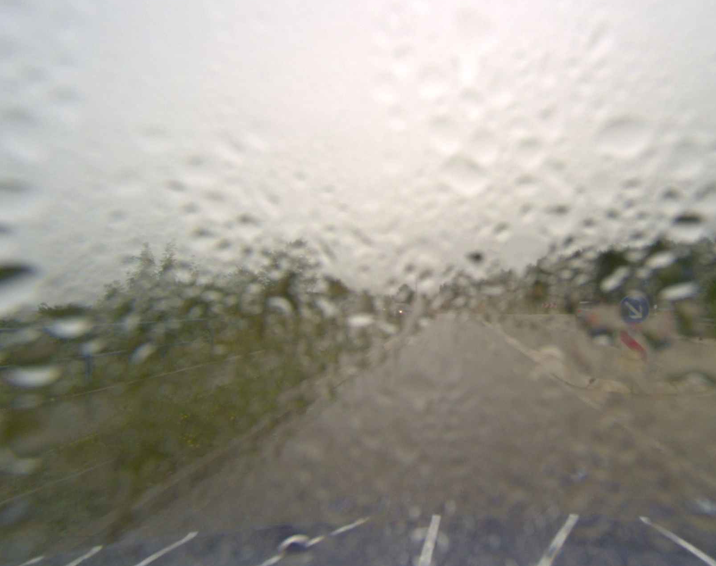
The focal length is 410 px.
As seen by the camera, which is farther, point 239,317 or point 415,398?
point 239,317

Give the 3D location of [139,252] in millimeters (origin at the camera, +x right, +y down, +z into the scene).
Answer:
(-7070, -940, 15497)

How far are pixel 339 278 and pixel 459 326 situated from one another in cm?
4512

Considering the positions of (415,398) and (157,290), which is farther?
(157,290)

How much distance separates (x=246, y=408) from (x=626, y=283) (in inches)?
3115

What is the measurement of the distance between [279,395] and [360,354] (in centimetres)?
568

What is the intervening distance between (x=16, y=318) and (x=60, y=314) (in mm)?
998

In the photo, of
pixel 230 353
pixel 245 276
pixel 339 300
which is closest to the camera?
pixel 230 353

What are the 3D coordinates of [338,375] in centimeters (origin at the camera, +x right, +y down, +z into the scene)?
(-37, 215, 954)

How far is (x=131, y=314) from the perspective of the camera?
664 inches

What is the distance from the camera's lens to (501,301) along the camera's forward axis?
1679 inches

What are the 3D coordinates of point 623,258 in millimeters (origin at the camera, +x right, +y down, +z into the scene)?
(45120, -4402, 62046)

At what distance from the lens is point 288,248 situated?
100 feet

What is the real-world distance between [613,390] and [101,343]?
49.7 feet

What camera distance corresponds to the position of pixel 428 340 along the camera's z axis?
59.8 feet

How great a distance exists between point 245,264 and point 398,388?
143ft

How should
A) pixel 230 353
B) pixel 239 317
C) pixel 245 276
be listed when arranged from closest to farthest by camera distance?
pixel 230 353
pixel 239 317
pixel 245 276

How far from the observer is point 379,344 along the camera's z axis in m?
16.4

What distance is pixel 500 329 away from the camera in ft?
72.8

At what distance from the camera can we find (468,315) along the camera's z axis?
38.9 metres

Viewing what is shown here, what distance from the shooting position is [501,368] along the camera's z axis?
10377 mm

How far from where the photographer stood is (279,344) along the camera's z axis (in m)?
16.4

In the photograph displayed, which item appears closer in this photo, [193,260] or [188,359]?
[188,359]
